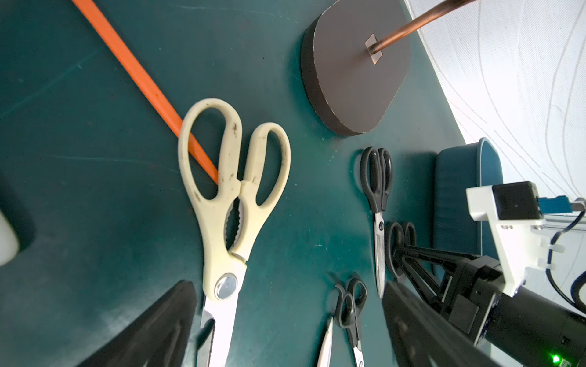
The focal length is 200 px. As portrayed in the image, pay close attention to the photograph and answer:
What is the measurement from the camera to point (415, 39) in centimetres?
34.8

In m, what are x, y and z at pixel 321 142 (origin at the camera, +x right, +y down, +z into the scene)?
(0.030, -0.033, 0.201)

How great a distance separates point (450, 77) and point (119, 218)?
546 millimetres

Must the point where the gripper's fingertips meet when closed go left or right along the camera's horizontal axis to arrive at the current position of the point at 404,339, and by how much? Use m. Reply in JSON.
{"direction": "right", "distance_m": 0.046}

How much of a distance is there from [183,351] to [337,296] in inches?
6.05

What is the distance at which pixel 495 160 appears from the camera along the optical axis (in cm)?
36.8

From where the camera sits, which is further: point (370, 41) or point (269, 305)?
point (370, 41)

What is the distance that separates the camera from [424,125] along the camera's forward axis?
0.345 m

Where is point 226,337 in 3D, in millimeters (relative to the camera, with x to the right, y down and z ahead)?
(-41, 96, 132)

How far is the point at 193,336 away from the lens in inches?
4.99

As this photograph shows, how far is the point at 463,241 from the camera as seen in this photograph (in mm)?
289

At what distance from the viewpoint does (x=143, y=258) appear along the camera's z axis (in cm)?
11.5

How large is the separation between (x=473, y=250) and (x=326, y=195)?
9.36 inches

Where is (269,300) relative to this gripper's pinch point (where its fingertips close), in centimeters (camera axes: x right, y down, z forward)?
(-1.6, 3.8, 6.3)

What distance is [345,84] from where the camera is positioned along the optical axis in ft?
0.647

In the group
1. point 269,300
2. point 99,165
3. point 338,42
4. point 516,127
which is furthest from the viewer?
point 516,127

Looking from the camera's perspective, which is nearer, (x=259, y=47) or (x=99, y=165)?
(x=99, y=165)

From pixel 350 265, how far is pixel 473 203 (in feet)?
0.410

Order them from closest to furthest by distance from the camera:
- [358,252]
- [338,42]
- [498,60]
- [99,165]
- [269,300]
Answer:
[99,165] → [269,300] → [338,42] → [358,252] → [498,60]

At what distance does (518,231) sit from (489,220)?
0.018 meters

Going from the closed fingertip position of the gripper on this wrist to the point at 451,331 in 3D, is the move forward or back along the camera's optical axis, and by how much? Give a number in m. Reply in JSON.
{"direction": "back", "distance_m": 0.030}

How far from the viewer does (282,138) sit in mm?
163

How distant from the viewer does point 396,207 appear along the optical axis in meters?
0.277

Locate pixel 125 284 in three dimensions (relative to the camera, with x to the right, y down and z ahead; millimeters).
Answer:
(-88, 53, 110)

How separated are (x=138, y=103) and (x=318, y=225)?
0.522ft

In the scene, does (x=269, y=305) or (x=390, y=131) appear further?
(x=390, y=131)

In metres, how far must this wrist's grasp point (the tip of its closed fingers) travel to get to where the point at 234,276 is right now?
0.053
